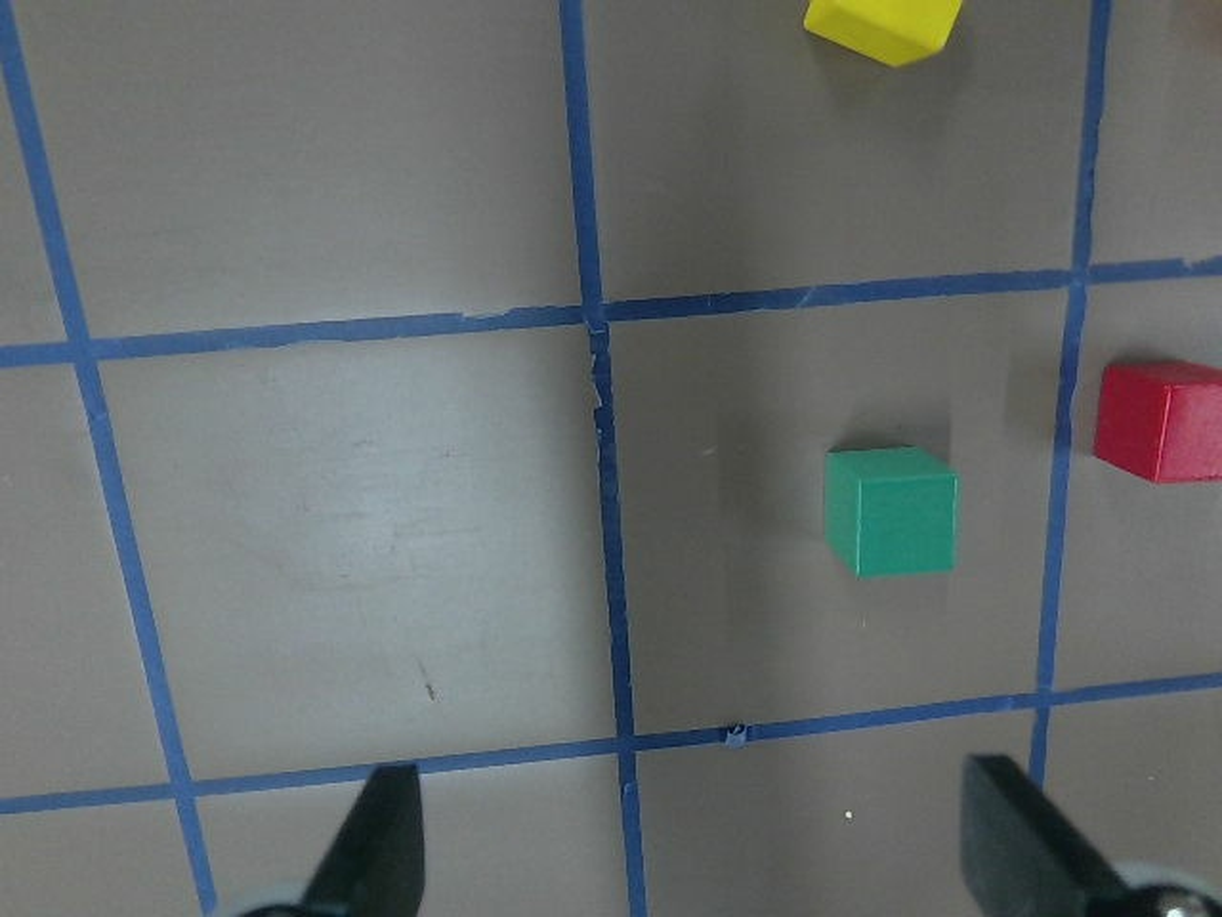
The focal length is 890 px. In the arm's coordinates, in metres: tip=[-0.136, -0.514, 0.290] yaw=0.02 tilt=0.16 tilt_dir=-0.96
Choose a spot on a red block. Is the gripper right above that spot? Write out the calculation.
Red block: pixel (1159, 409)
Going straight down, the gripper lands at: (590, 436)
Gap right in the picture ≈ 0.264 m
Gap up in the picture ≈ 0.011 m
Picture right, in the arm's axes = (cos(yaw), sin(yaw)) = (cos(0.02), sin(0.02)) = (1.000, 0.020)
Picture up, in the arm's axes = (-sin(yaw), cos(yaw)) = (-0.020, 1.000)
Move = gap right × picture right + gap up × picture up = 0.264 × (1.000, 0.020) + 0.011 × (-0.020, 1.000) = (0.264, 0.016) m
Target = tip + move = (-0.136, -0.514) + (0.264, 0.016) = (0.128, -0.498) m
Distance to move = √(0.264² + 0.016²) = 0.264 m
Lined up (within 0.02 m)? 0.264 ≥ 0.02, so no
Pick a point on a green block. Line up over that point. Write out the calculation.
Green block: pixel (888, 497)
Going straight down, the gripper lands at: (590, 436)
Gap right in the picture ≈ 0.135 m
Gap up in the picture ≈ -0.025 m
Picture right, in the arm's axes = (cos(yaw), sin(yaw)) = (cos(0.02), sin(0.02)) = (1.000, 0.020)
Picture up, in the arm's axes = (-sin(yaw), cos(yaw)) = (-0.020, 1.000)
Move = gap right × picture right + gap up × picture up = 0.135 × (1.000, 0.020) + (-0.025) × (-0.020, 1.000) = (0.136, -0.022) m
Target = tip + move = (-0.136, -0.514) + (0.136, -0.022) = (0.000, -0.536) m
Distance to move = √(0.136² + (-0.022)²) = 0.138 m
Lined up to begin with (within 0.02 m)? 0.138 ≥ 0.02, so no
